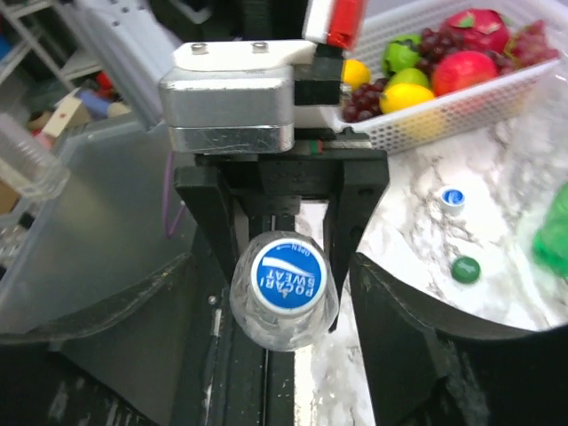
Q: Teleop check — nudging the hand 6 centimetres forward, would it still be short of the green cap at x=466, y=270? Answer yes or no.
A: yes
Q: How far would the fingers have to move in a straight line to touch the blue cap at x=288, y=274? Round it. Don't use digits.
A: two centimetres
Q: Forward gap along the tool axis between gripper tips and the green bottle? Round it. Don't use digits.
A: twelve centimetres
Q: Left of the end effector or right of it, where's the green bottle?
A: right
